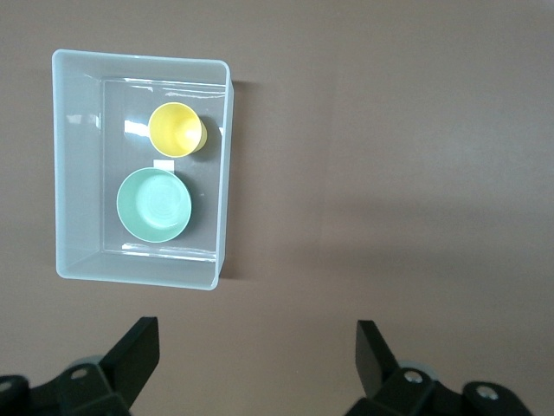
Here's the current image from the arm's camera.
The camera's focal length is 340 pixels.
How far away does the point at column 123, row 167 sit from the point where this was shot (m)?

0.570

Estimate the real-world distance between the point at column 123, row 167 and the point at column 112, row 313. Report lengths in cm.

26.4

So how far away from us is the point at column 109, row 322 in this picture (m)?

0.608

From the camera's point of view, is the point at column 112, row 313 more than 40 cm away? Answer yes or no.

yes

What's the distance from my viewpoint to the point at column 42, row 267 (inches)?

23.5

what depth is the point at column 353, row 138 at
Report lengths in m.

0.553

